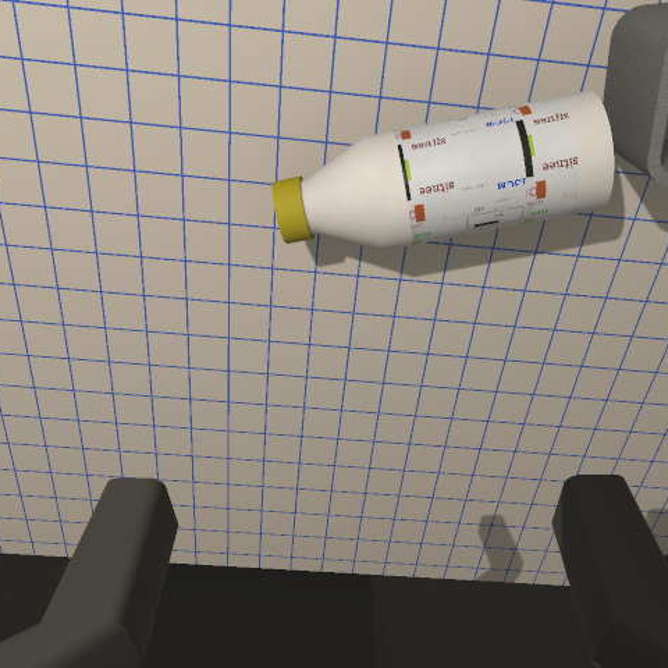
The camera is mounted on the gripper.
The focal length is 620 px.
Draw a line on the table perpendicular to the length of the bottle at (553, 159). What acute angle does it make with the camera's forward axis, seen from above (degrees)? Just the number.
12
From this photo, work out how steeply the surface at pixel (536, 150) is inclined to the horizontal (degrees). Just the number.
29
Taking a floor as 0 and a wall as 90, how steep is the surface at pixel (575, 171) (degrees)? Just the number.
4
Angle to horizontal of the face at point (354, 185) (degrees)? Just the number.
40
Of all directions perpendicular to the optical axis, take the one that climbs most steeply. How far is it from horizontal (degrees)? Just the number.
31
